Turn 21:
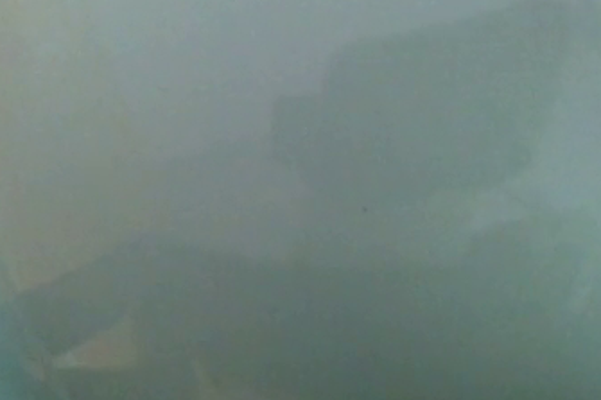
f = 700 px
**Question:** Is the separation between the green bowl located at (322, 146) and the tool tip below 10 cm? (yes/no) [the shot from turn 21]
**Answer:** yes

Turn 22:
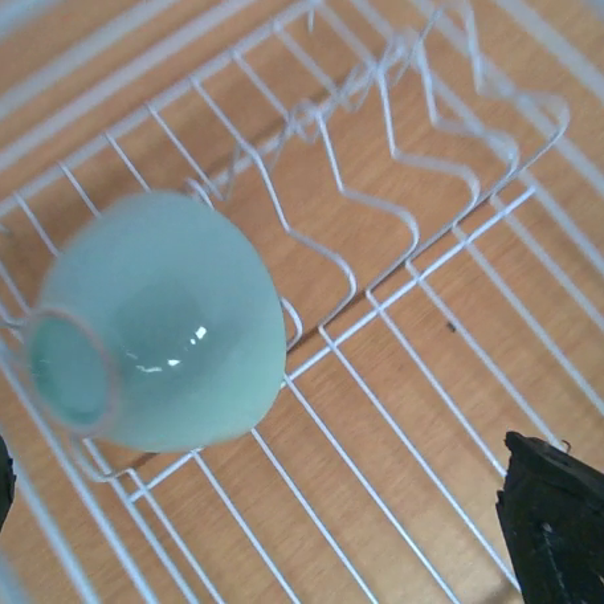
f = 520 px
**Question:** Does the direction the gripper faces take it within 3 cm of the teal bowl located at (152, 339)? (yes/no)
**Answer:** no

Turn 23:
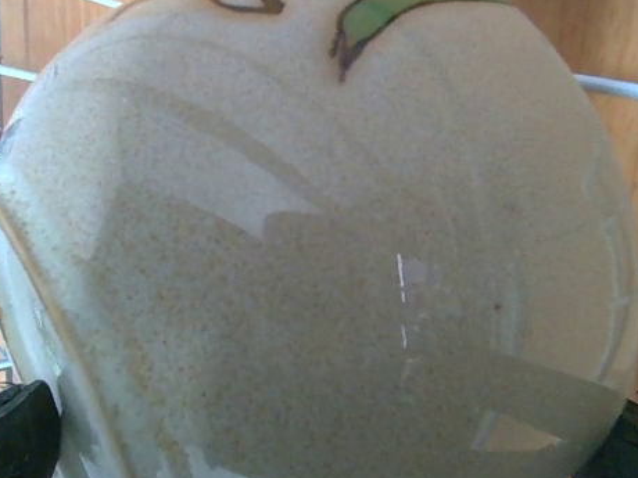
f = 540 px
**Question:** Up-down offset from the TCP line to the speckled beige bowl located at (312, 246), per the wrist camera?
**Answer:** up: 4.2 cm

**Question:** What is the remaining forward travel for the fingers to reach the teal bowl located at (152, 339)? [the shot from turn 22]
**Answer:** 8.7 cm

